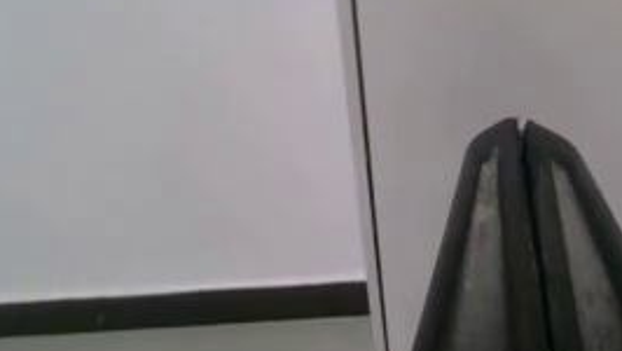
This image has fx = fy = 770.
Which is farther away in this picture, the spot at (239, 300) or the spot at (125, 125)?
the spot at (239, 300)
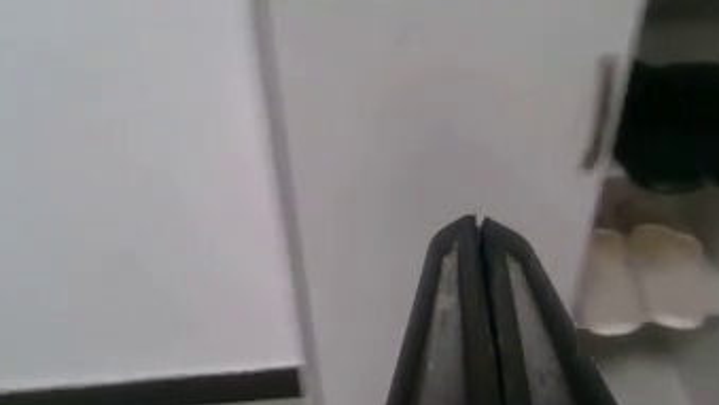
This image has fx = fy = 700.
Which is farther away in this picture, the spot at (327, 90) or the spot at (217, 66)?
the spot at (217, 66)
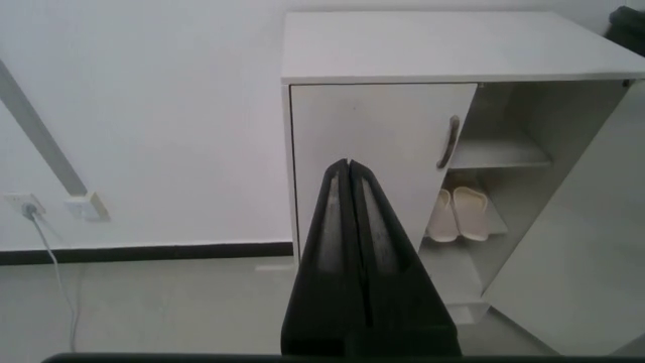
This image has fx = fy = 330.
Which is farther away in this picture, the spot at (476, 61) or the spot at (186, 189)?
the spot at (186, 189)
